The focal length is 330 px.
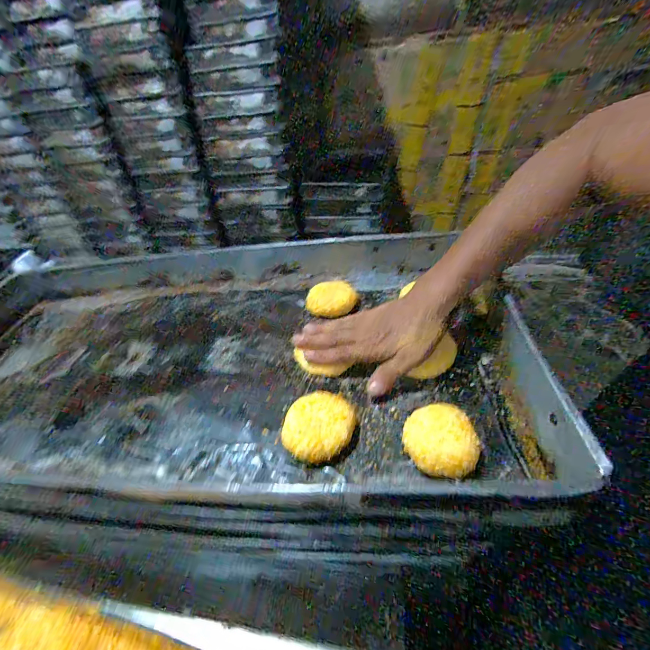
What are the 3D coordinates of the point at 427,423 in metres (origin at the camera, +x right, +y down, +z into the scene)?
(0.090, 0.088, 0.299)

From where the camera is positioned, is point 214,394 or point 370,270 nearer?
point 214,394

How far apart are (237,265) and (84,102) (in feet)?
4.512

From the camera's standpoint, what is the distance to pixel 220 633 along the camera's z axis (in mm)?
351

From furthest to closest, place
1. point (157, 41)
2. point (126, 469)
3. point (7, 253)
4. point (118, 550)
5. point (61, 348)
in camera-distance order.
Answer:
1. point (7, 253)
2. point (157, 41)
3. point (61, 348)
4. point (118, 550)
5. point (126, 469)

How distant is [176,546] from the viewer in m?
0.417

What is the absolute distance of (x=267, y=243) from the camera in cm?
53.3

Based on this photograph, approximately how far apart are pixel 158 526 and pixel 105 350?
258mm

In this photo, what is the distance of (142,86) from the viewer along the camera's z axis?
131.1 cm

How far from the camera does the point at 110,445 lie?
1.114ft

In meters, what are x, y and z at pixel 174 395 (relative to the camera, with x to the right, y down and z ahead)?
(-0.177, 0.083, 0.380)

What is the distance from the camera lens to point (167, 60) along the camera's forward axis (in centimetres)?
128.3

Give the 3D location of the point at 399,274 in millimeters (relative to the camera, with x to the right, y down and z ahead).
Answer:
(113, -76, 526)

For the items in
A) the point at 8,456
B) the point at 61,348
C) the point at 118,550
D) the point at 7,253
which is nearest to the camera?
the point at 8,456

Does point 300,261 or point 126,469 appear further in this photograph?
point 300,261

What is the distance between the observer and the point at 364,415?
0.348 metres

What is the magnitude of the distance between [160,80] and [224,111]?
0.287 metres

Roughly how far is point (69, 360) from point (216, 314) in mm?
232

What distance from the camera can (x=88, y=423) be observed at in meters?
0.369

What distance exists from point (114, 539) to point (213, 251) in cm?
44.0

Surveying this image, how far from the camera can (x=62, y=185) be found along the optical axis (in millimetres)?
1555

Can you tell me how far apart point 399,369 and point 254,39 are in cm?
138.3

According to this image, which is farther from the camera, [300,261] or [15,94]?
[15,94]
